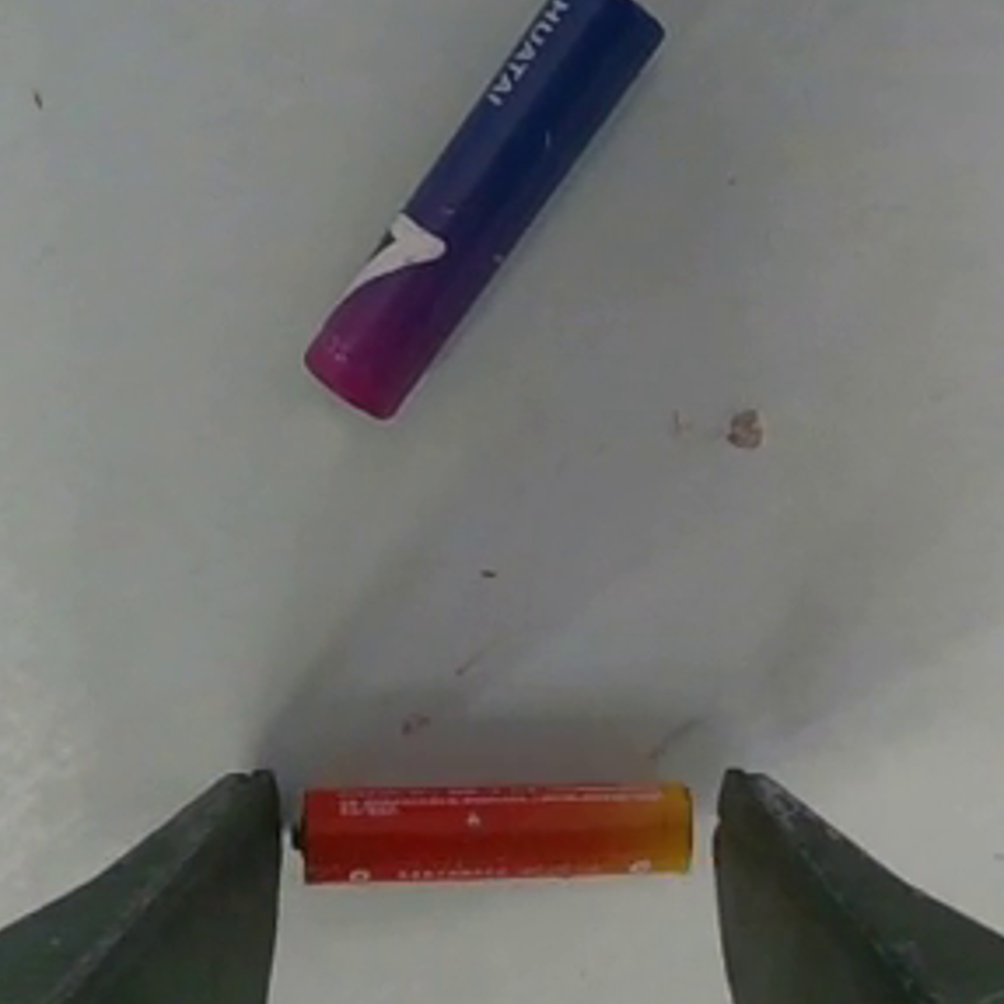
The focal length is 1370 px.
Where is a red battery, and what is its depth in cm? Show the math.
Position in the image: (456, 834)
Endpoints: (298, 838), (690, 827)
Span in the image = √((690 - 298)² + (838 - 827)²) = 392 px
True span ≈ 4.4 cm
Depth = focal length × true span / span in the image = 1370 × 4.4 / 392 = 15.4 cm
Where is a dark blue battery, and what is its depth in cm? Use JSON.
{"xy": [585, 47], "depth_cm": 11.8}
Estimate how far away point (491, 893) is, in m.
0.16
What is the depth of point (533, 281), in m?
0.13
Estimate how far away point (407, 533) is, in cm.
14.3
